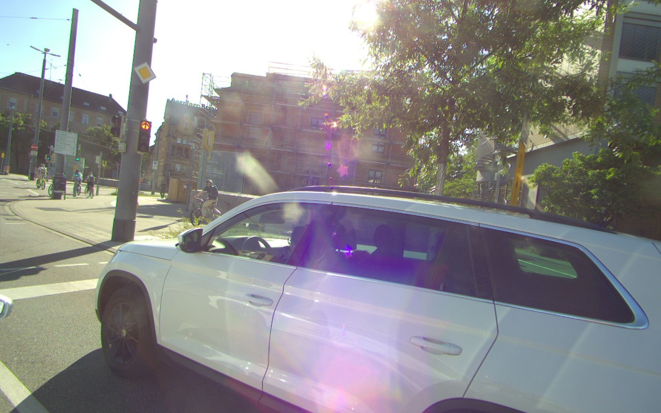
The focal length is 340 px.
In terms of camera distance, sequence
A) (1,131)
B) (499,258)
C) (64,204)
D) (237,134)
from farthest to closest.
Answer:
1. (1,131)
2. (237,134)
3. (64,204)
4. (499,258)

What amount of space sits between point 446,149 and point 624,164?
18200mm

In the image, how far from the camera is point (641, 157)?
338 cm

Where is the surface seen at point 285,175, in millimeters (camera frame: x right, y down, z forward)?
(-4457, -3701, 32615)

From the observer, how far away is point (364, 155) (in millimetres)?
32956

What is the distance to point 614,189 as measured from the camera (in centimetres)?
1725

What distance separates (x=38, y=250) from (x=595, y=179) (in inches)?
905

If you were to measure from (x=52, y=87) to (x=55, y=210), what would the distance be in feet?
263

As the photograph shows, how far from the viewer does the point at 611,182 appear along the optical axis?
57.4ft

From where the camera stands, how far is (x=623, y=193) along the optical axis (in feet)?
55.6

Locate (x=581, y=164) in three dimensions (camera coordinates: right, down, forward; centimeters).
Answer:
(1399, -278, 1908)

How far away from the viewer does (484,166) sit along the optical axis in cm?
3002

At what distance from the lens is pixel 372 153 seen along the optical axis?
33078 millimetres

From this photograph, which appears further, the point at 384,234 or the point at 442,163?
the point at 442,163

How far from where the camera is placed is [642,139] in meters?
3.23

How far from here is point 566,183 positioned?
19825 millimetres

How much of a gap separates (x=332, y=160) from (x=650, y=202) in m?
22.7

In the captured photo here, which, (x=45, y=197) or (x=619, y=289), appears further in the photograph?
(x=45, y=197)

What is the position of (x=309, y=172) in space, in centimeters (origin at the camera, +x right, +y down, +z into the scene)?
(-253, -469, 3867)

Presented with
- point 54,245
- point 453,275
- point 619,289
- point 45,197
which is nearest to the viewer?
point 619,289

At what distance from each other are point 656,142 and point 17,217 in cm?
1621

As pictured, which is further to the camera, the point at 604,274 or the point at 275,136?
the point at 275,136

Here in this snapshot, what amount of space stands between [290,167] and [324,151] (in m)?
3.52
